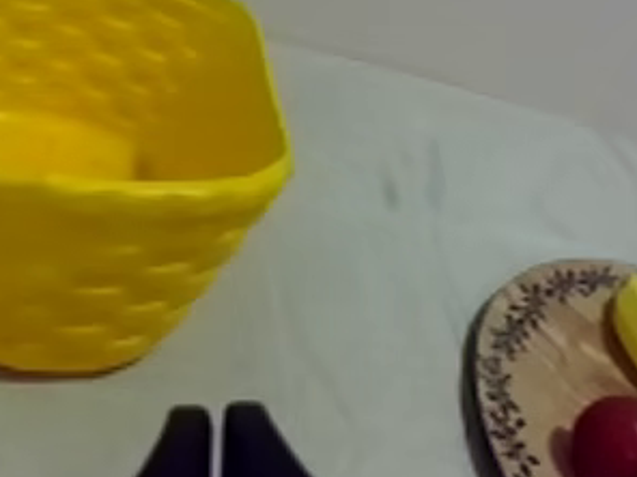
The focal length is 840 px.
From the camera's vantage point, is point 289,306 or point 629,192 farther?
point 629,192

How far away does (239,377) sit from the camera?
0.386 meters

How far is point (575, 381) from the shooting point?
46.2 cm

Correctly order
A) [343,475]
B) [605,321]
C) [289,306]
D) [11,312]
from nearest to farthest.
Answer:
[11,312] → [343,475] → [289,306] → [605,321]

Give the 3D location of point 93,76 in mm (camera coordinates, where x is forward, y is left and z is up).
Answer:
(486, 134, 99)

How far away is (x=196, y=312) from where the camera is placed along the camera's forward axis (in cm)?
41.0

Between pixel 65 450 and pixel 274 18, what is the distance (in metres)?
0.465

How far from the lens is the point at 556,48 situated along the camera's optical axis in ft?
2.415

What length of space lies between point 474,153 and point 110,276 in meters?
0.409

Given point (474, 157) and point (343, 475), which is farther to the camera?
point (474, 157)

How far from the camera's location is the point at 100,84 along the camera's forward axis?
48.8cm

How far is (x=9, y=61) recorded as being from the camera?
46.4cm

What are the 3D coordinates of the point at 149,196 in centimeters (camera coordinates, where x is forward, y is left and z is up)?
(28.2, 5.8, 1.4)

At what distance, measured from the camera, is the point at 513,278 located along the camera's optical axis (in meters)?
0.530

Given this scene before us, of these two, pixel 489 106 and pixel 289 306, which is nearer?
pixel 289 306

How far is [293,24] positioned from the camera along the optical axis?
2.285ft

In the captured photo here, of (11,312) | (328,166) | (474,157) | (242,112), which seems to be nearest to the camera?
(11,312)

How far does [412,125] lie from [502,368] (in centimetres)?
26.4

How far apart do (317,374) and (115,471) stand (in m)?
0.119

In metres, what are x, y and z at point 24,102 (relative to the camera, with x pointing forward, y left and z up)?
(0.480, 0.177, 0.085)

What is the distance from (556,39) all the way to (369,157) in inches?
10.41

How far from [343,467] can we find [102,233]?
15.7 cm

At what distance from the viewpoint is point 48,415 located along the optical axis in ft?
1.081
